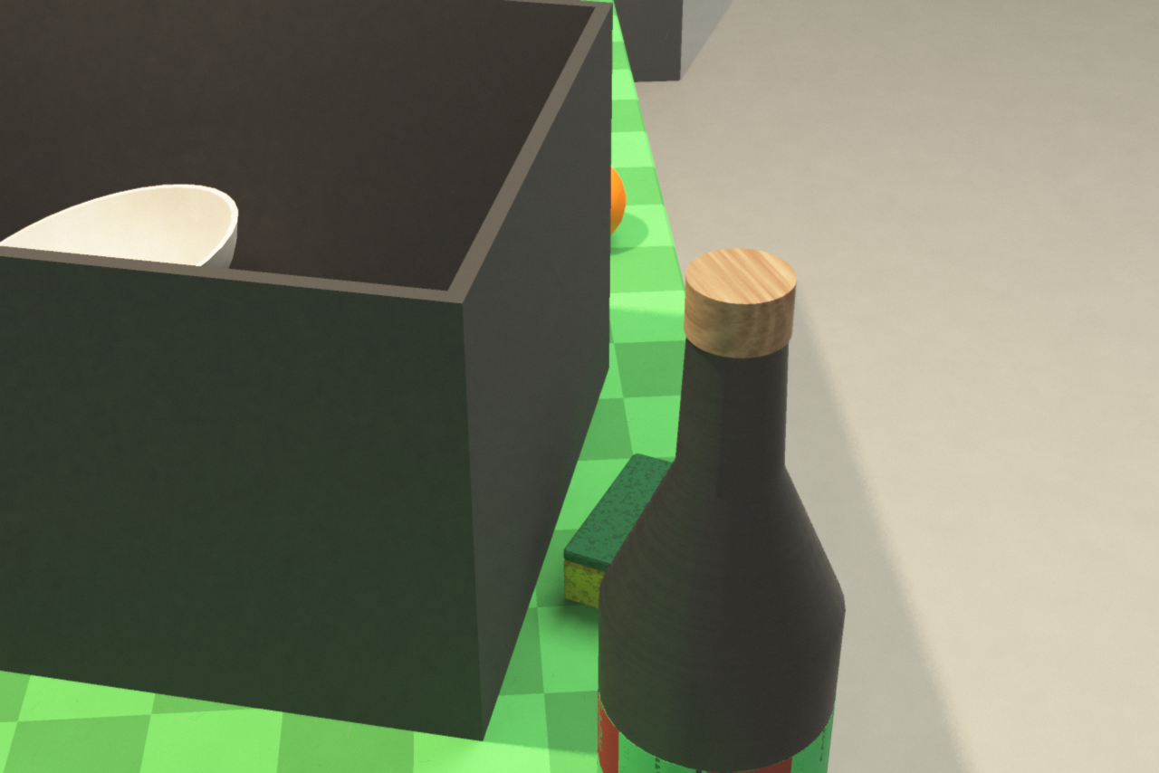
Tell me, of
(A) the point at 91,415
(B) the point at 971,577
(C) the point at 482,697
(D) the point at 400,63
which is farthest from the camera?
(B) the point at 971,577

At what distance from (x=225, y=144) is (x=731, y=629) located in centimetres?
54.3

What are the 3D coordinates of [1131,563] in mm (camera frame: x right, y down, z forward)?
(623, 200, 1886)

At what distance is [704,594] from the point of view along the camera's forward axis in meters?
0.48

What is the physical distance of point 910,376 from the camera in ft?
7.24

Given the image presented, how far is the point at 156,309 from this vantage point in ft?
2.05

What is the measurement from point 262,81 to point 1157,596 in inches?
51.25

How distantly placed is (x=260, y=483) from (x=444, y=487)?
0.251 ft

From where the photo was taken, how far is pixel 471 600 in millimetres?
676

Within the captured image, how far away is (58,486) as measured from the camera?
686 mm

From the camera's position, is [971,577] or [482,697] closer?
[482,697]

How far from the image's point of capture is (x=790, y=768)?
0.51 meters

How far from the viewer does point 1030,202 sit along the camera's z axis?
2614mm

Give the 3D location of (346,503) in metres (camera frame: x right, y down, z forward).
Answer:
(-0.092, 0.046, 0.660)

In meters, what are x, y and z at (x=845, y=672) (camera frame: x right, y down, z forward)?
(0.277, 0.298, 1.740)

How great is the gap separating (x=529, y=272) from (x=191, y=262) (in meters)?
0.22

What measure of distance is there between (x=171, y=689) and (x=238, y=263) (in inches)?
12.02

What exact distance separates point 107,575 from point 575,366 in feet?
0.85

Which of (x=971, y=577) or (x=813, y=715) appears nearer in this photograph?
(x=813, y=715)

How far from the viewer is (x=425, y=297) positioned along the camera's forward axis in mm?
601

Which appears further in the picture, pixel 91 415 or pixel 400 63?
pixel 400 63

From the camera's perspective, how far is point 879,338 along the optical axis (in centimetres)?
228.2

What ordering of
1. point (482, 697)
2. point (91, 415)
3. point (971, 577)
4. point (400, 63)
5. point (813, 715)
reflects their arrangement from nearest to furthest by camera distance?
point (813, 715)
point (91, 415)
point (482, 697)
point (400, 63)
point (971, 577)
